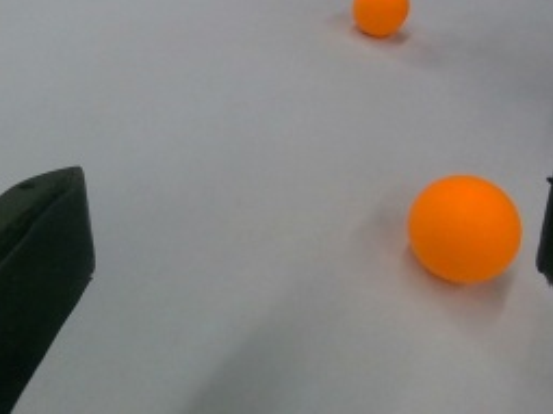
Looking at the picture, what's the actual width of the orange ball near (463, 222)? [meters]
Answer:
0.039
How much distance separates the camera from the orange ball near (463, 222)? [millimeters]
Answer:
165
